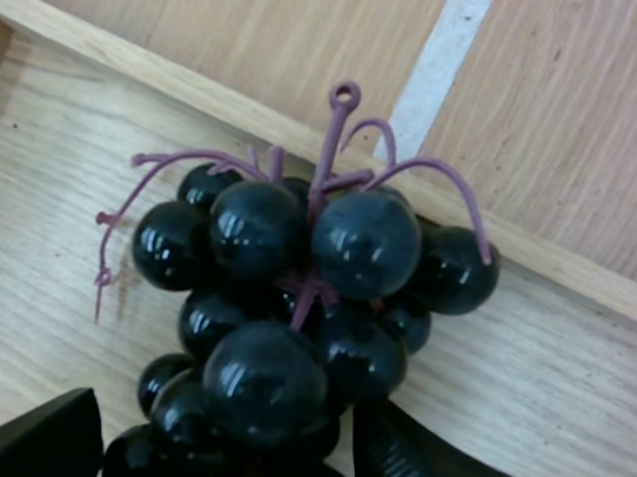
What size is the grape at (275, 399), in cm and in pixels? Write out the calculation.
True size: about 2.2 cm
Edges: (225, 335), (304, 435)
Apparent size = sqrt((304 - 225)^2 + (435 - 335)^2) = 127 px
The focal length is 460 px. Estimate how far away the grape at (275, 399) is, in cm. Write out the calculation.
Distance from the camera = focal length * true size / apparent size = 460 * 2.2 / 127 = 8.0 cm
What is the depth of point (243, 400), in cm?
7.4
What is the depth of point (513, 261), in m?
0.110
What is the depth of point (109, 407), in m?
0.141
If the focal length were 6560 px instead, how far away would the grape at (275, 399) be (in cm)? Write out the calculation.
Distance from the camera = focal length * true size / apparent size = 6560 * 2.2 / 127 = 113.6 cm
